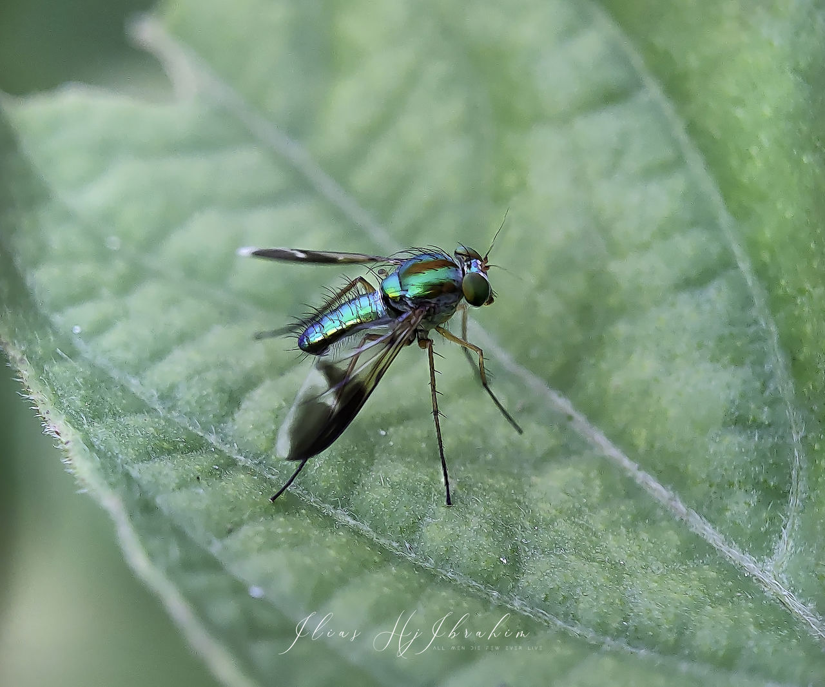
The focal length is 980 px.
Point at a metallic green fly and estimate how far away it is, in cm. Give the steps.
Location: (376, 336)
Edge pixels: (272, 497), (503, 223)
Span in the image = √((503 - 272)² + (497 - 223)²) = 358 px
Physical span ≈ 1.0 cm
Depth = focal length · physical span / span in the image = 980 · 1.0 / 358 = 2.7 cm
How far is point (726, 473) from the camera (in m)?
0.024
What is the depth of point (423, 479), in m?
0.024
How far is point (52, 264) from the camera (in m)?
0.026
